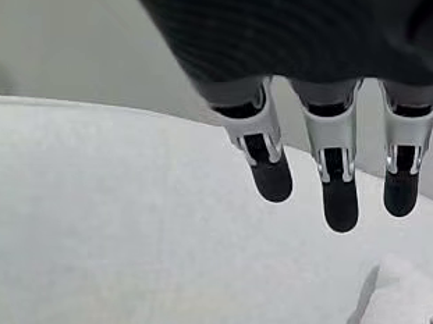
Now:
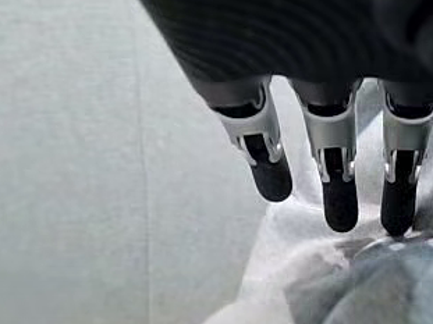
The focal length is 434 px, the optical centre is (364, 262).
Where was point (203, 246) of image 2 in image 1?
out of view
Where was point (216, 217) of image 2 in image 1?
out of view
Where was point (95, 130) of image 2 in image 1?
out of view
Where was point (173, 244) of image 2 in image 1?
out of view
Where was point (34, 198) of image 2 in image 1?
out of view
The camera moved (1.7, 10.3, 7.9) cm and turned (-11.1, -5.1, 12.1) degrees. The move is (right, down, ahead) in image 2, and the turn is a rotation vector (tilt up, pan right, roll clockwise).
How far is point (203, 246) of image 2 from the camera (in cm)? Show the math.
In image 1: out of view, so can't triangulate
Depth by eye ≈ 28.9 cm
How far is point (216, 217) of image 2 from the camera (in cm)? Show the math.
In image 1: out of view, so can't triangulate
Depth by eye ≈ 28.7 cm
